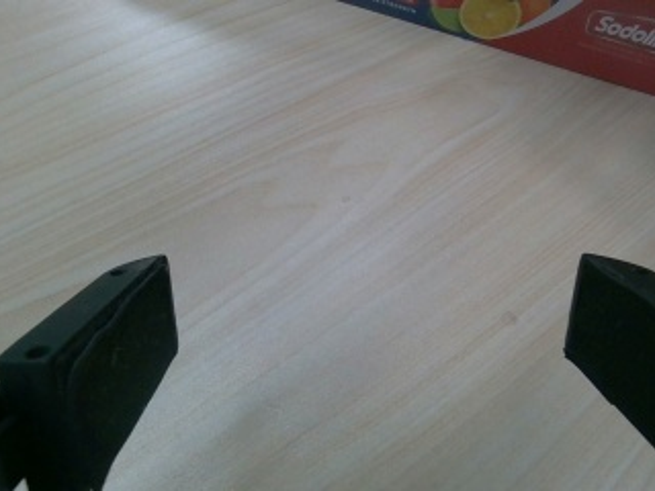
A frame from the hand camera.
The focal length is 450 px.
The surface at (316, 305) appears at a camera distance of 18cm.
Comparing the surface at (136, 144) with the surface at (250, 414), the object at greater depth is the surface at (136, 144).
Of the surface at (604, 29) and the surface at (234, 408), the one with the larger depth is the surface at (604, 29).
